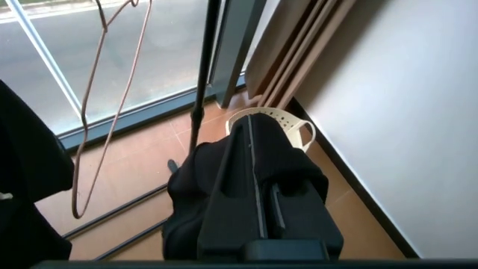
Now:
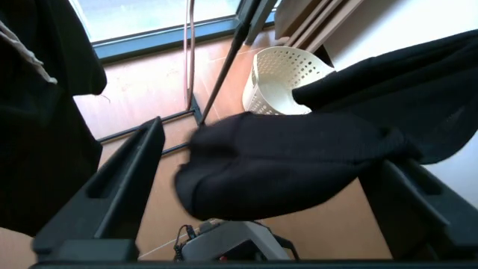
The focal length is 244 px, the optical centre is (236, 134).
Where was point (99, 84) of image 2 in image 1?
[67, 179]
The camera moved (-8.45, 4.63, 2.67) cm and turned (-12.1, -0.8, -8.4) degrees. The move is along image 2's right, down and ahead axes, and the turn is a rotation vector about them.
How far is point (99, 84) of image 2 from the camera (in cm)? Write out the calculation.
Match in image 1: (67, 179)
Lens distortion: small
Without the rotation = (67, 179) rotated by (12.1, 0.8, 8.4) degrees = (72, 103)
Disparity in x = 72 - 99 = -27 px
Pixels from centre = 72 - 236 = -164 px
Depth = (focal length * move right - pixels from centre * move ahead) / disparity = (244 * (-8.45) - (-164) * 2.67) / (-27) = (-2061.8 - (-437.88)) / (-27) = -1623.92 / (-27) = 60.1 cm
